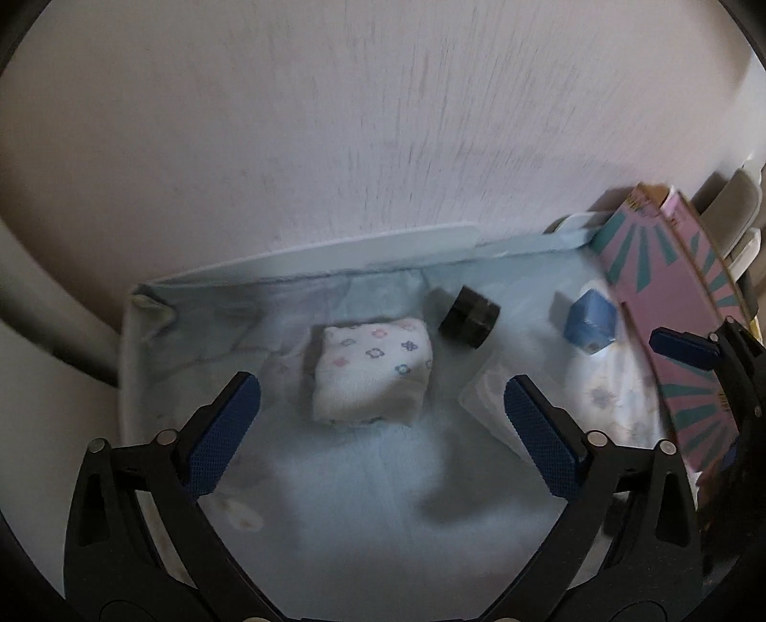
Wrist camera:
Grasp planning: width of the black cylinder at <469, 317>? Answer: 32 mm
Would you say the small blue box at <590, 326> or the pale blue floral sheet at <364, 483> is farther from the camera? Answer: the small blue box
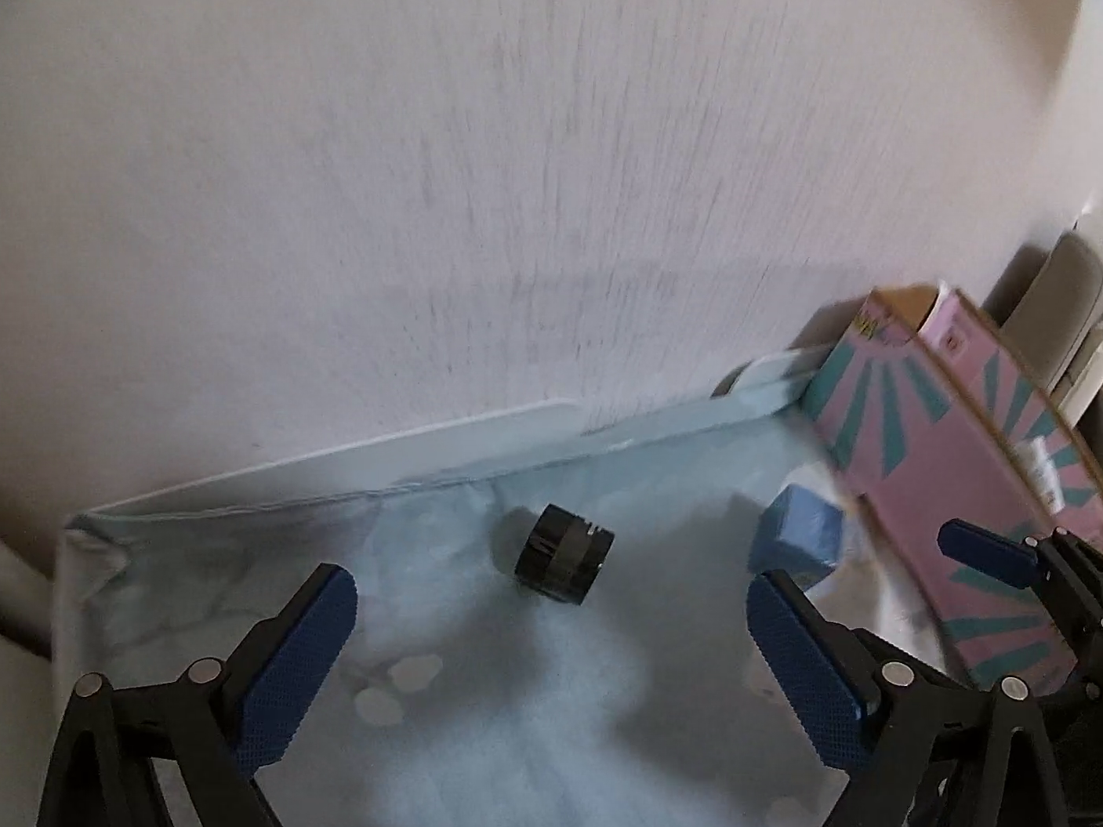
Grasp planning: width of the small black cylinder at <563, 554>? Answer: 33 mm
